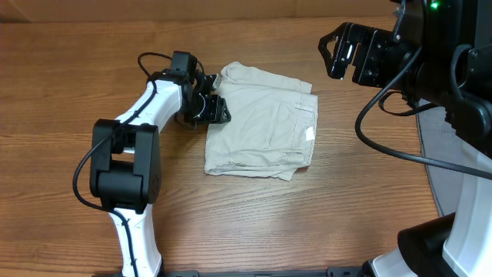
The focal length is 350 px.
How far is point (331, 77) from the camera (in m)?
0.436
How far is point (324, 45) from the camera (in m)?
0.480
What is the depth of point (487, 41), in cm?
30.2
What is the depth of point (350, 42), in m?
0.419
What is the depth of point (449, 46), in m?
0.329
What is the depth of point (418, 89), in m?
0.381
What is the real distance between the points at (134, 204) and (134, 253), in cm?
13.0
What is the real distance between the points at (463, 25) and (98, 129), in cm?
46.8
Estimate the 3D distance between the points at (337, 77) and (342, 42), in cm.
4.3
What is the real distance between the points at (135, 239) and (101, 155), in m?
0.167
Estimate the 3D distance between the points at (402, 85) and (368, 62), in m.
0.047
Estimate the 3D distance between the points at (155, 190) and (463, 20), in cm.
45.5
